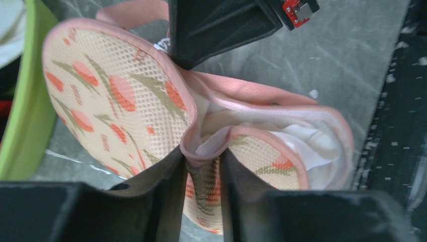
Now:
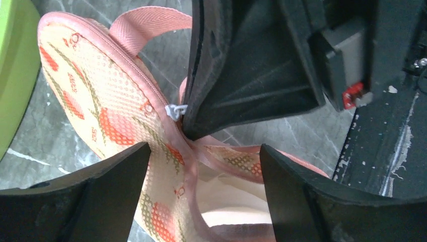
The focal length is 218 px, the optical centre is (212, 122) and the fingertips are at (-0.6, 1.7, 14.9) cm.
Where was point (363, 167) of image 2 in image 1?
[395, 148]
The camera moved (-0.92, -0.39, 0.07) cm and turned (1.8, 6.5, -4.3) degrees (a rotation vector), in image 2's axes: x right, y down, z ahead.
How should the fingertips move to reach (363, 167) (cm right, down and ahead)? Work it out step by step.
In image 1: (395, 148)
Lens distortion: small
Without the rotation = (395, 148) rotated by (-1.8, -6.5, 4.3) degrees = (355, 164)
Shift in x = 355 - 363 = -8 px, too small to triangulate
Estimated depth ≈ 26.9 cm
Right of the camera ≈ 18.9 cm
Down from the camera ≈ 5.7 cm
Offset = (right, down, depth) - fingertips = (18.9, 5.7, 26.9) - (-0.6, 1.7, 14.9) = (19.5, 4.0, 12.0) cm
Would closing now pinch that exact spot? no
